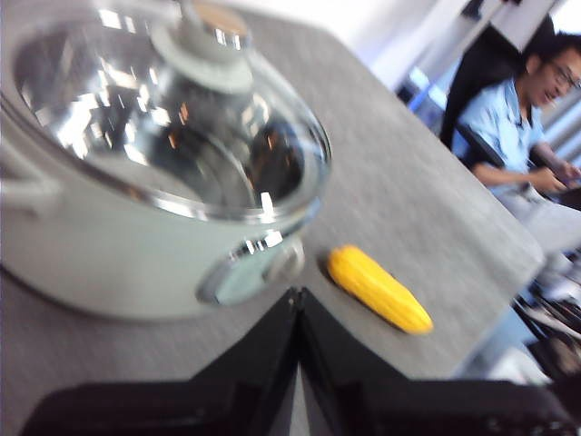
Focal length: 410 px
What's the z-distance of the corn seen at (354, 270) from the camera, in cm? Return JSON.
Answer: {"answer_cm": 43.9}
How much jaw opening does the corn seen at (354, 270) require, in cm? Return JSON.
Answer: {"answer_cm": 4.1}
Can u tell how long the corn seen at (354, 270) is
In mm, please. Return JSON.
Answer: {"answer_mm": 136}
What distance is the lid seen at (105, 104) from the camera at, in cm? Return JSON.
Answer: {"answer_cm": 34.2}
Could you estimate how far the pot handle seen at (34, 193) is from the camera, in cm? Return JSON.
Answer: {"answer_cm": 19.6}
